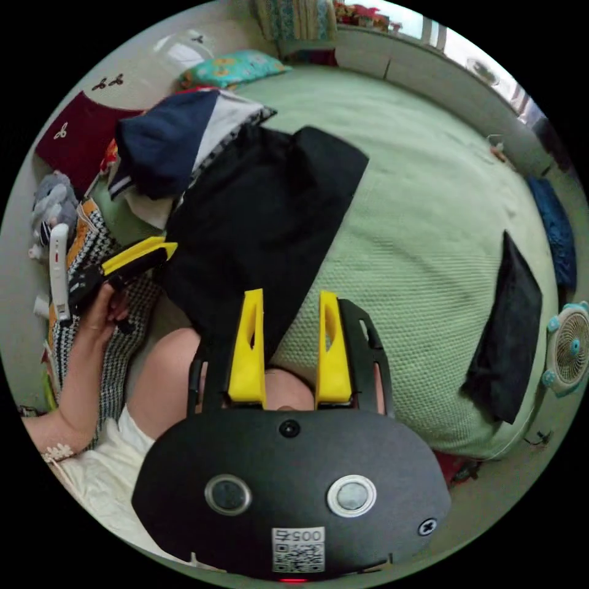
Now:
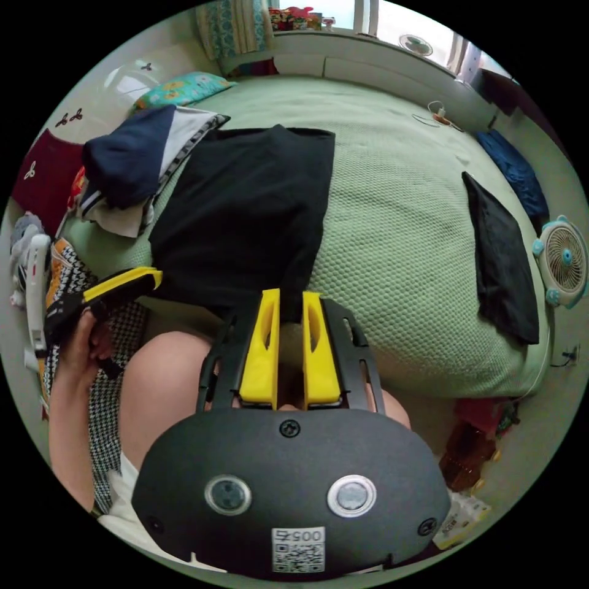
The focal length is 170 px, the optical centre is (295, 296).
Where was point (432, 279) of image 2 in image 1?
[427, 350]
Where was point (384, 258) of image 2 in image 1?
[389, 320]
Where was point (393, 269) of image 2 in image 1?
[393, 333]
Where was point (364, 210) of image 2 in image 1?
[387, 262]
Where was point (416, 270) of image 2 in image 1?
[416, 339]
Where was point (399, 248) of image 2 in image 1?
[408, 313]
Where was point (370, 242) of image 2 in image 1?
[382, 301]
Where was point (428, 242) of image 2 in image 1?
[440, 310]
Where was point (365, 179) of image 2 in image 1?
[401, 224]
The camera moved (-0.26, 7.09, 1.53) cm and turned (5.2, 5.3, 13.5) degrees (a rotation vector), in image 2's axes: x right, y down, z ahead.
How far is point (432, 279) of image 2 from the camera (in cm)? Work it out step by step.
In image 1: (427, 350)
Lens distortion: too large to triangulate
Estimated depth ≈ 18.4 cm
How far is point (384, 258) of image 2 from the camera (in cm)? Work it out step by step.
In image 1: (389, 320)
Lens distortion: too large to triangulate
Estimated depth ≈ 19.7 cm
